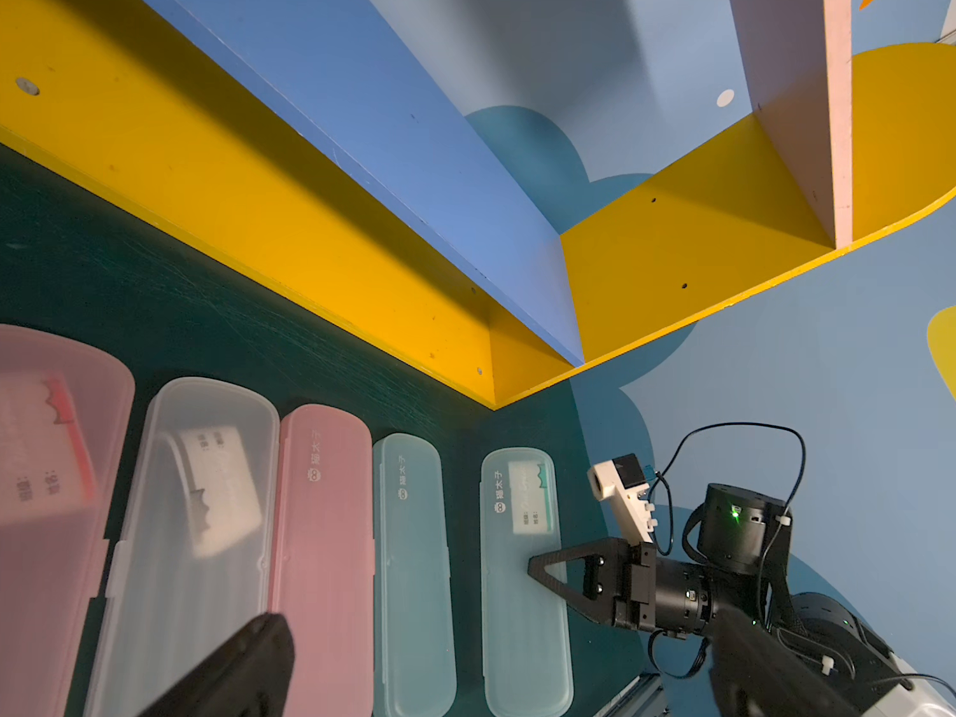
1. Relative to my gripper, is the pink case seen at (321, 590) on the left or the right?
left
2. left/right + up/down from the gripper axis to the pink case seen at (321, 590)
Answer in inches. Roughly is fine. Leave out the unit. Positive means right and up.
(-5, -7)
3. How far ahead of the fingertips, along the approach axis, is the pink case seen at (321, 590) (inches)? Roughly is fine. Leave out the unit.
5
